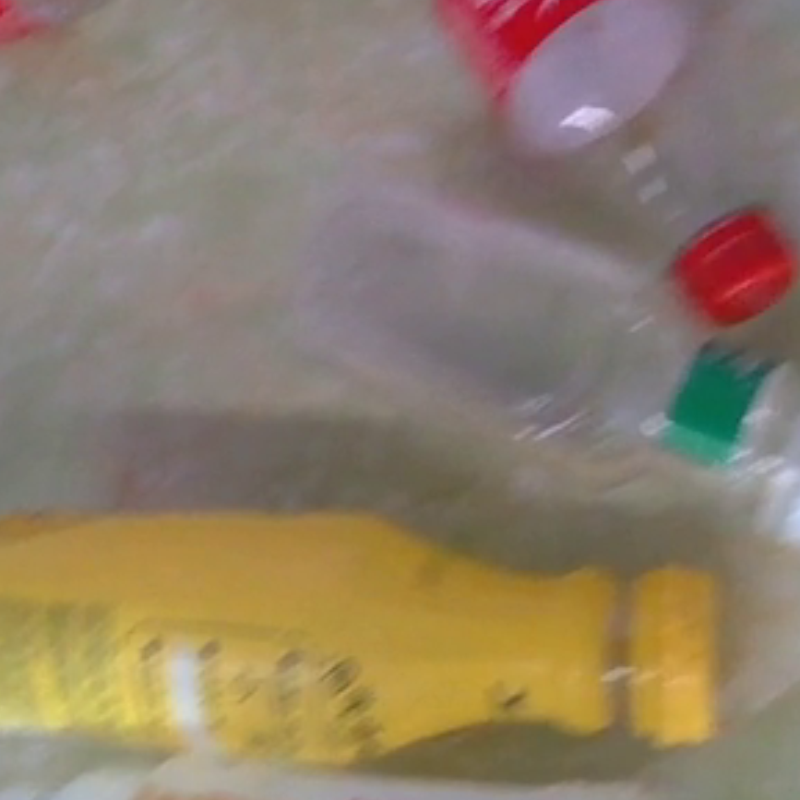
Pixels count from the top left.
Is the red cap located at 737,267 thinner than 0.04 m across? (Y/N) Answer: Y
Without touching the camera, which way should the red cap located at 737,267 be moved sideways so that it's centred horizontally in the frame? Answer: left
